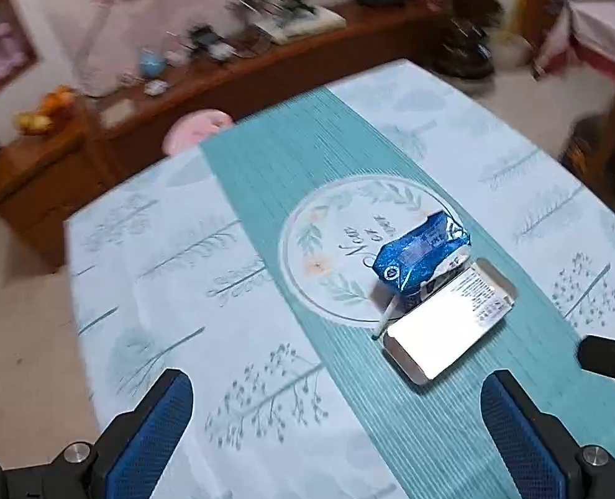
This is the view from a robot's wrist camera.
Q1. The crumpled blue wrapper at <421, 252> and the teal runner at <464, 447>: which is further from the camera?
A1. crumpled blue wrapper

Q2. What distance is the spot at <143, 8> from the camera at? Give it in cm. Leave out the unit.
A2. 129.1

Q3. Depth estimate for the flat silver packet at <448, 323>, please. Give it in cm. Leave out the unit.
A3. 32.4

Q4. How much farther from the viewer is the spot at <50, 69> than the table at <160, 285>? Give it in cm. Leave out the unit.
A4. 74.9

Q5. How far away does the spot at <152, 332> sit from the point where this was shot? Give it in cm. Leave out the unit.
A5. 38.9

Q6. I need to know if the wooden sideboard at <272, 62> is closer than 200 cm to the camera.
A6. yes

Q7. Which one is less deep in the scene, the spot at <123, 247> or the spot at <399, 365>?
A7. spot at <399, 365>

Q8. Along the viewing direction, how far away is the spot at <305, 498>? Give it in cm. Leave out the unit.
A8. 27.3

